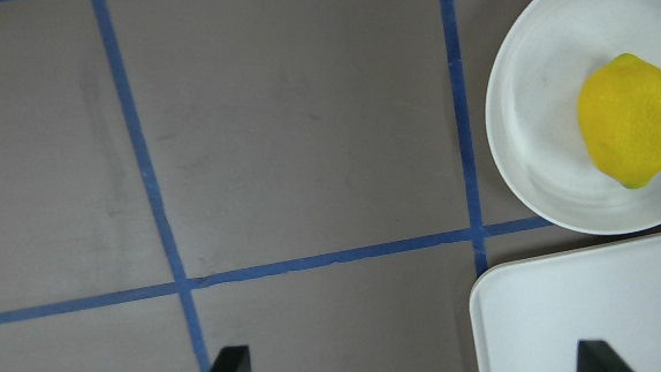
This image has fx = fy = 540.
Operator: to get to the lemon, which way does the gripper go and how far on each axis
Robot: 153 mm right, 77 mm up and 195 mm forward from the fingertips.
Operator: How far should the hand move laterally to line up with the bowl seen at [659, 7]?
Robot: Estimate: 193 mm right.
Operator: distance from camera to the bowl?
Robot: I'd say 382 mm.
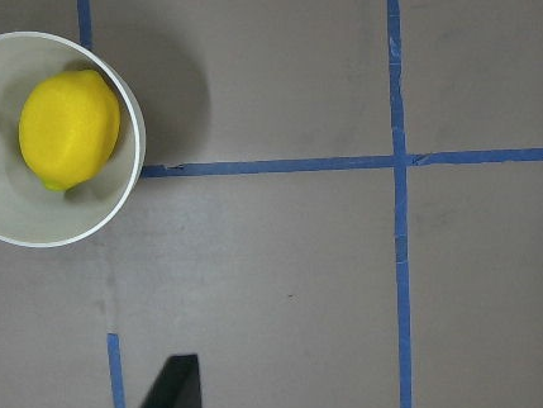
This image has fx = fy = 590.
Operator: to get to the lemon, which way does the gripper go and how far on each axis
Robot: 200 mm left, 53 mm up and 271 mm forward from the fingertips.
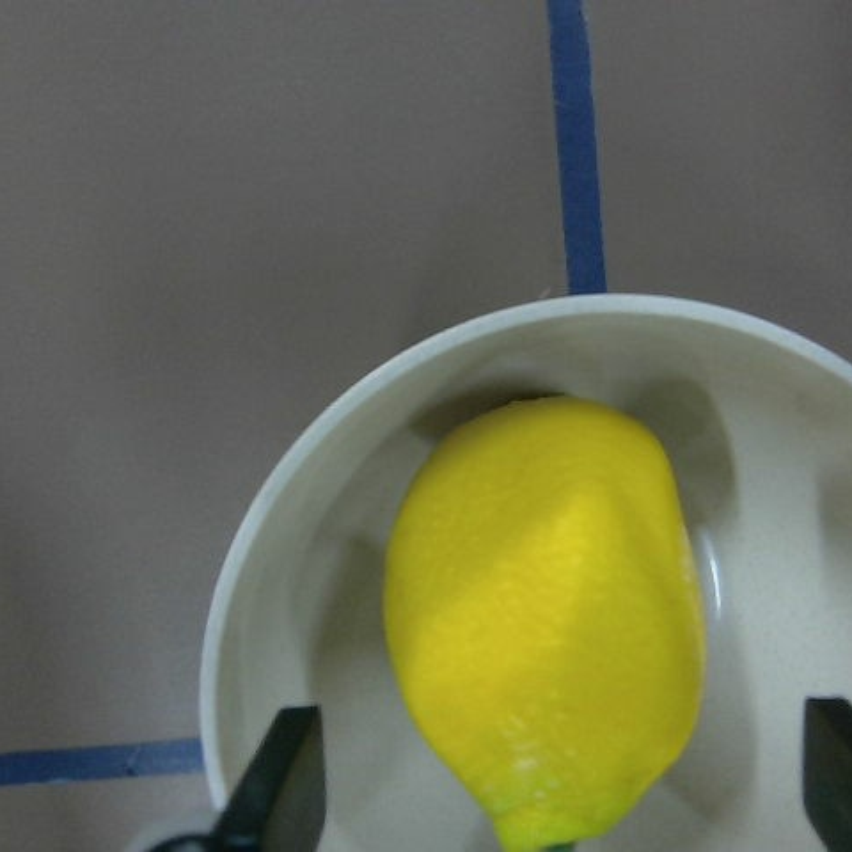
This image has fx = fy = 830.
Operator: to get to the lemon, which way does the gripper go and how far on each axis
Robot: 3 mm left, 22 mm up and 5 mm forward from the fingertips.
